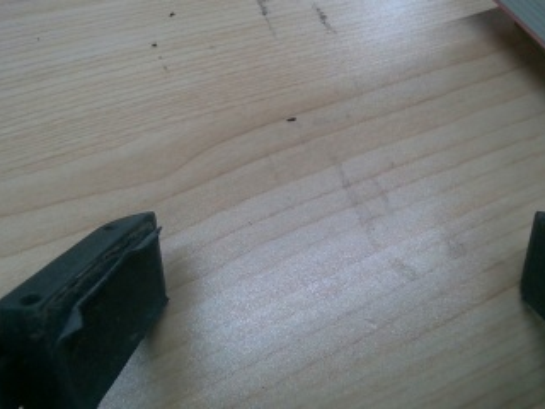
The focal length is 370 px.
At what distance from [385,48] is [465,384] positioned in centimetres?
11.4

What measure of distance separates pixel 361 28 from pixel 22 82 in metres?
0.12

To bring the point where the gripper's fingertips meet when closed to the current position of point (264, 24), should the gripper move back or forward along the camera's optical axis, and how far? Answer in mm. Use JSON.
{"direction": "forward", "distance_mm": 32}

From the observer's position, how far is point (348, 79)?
0.425 ft

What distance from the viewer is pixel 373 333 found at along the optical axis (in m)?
0.09

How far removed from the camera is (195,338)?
0.10 m

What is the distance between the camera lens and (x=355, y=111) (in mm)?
123

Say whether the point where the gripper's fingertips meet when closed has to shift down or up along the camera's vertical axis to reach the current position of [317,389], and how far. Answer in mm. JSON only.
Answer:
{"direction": "down", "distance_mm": 37}

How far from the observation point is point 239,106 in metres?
0.13

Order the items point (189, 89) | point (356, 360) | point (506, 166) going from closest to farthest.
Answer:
1. point (356, 360)
2. point (506, 166)
3. point (189, 89)

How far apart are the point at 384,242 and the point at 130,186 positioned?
77 mm

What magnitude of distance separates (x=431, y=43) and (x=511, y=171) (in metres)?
0.06

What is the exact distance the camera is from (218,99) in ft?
0.42

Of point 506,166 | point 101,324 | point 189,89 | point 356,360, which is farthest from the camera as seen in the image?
point 189,89

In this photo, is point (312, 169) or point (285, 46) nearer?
point (312, 169)

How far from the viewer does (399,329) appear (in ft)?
0.30

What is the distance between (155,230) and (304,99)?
70mm

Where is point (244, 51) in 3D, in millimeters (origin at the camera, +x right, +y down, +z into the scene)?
(-10, -57, 138)

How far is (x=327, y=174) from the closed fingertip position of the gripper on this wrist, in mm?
17

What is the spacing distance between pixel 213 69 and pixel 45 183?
0.07 meters

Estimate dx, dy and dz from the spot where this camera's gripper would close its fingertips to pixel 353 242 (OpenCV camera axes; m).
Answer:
(0.004, 0.003, -0.009)

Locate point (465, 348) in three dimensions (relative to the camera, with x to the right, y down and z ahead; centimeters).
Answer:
(4.9, 3.6, 8.9)

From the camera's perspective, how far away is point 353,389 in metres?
0.09

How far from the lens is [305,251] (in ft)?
0.34

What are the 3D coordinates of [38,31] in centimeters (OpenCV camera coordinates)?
(-8.9, -6.6, 14.9)

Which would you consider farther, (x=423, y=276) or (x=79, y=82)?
(x=79, y=82)
